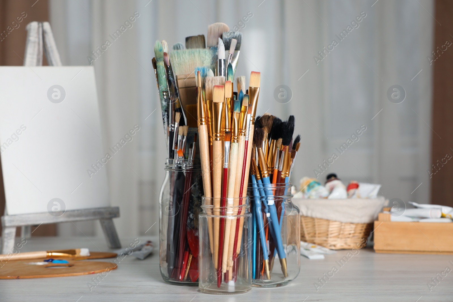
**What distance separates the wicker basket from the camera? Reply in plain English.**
In camera coordinates, the wicker basket has a depth of 1095 mm.

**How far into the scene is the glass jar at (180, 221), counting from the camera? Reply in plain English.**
The image puts the glass jar at (180, 221) at a depth of 840 mm.

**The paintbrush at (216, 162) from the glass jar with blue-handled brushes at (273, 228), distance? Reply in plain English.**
The distance of the paintbrush at (216, 162) from the glass jar with blue-handled brushes at (273, 228) is about 128 mm.

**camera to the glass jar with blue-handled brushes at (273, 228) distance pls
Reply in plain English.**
The range from the camera to the glass jar with blue-handled brushes at (273, 228) is 829 mm.

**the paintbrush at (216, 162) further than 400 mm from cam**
yes

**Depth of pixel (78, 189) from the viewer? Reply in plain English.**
Relative to the camera, pixel (78, 189) sits at a depth of 1123 mm.

